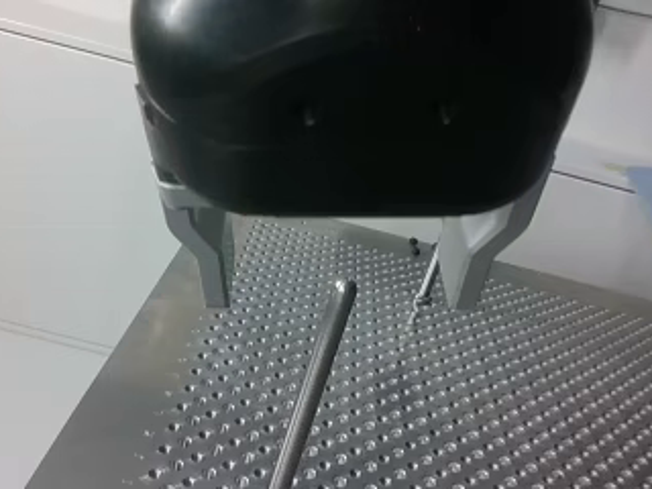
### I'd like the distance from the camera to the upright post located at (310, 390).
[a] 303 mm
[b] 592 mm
[a]

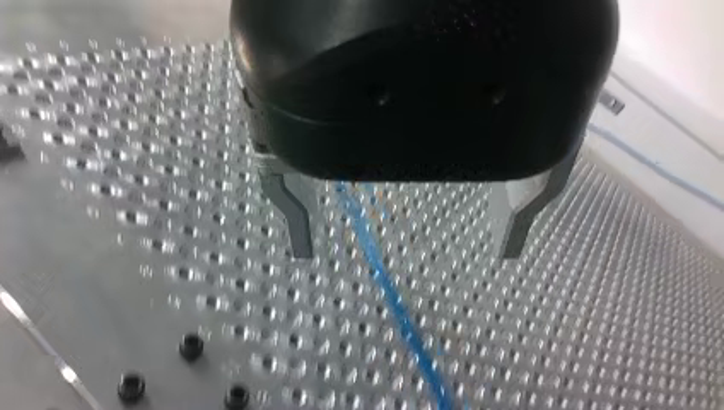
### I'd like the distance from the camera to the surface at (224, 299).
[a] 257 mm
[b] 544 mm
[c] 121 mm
[a]

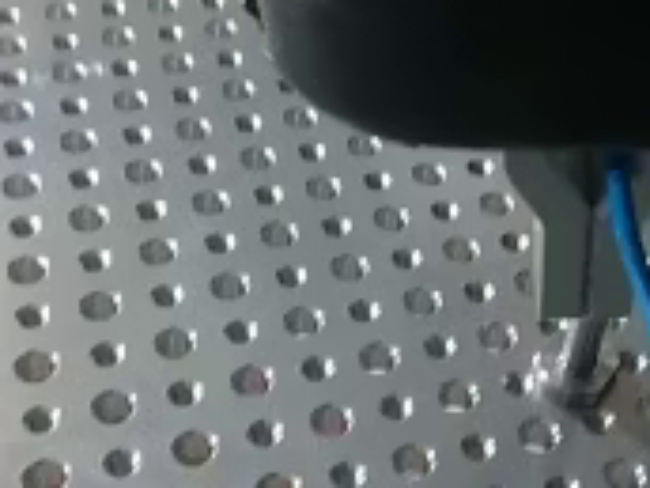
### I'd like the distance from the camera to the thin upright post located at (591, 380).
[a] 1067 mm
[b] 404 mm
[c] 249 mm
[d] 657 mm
[c]

